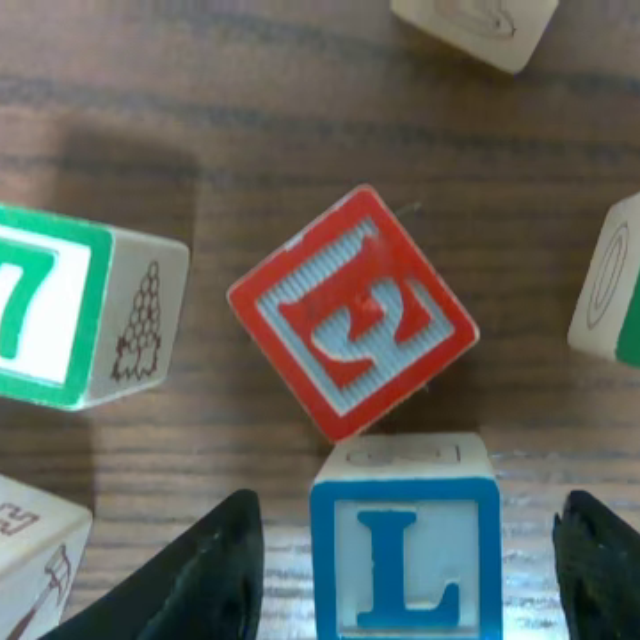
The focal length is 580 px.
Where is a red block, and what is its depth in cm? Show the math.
Location: (352, 312)
Opposite edges: (292, 238), (411, 393)
Size in pixels = √((411 - 292)² + (393 - 238)²) = 195 px
Physical size ≈ 3.0 cm
Distance from the camera = focal length × physical size / size in pixels = 580 × 3.0 / 195 = 8.9 cm
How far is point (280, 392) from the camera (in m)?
0.121
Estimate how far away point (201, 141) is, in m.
0.120
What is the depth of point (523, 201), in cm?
11.8
